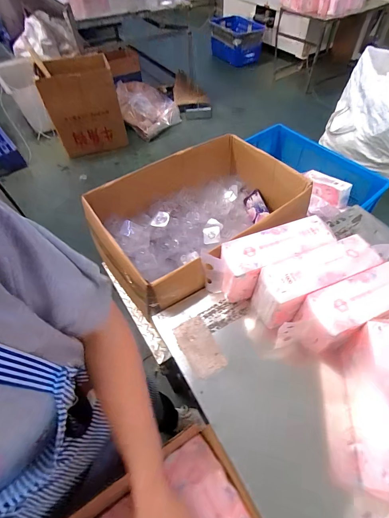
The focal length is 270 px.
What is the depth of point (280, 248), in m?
0.608
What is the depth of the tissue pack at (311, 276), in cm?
61.3
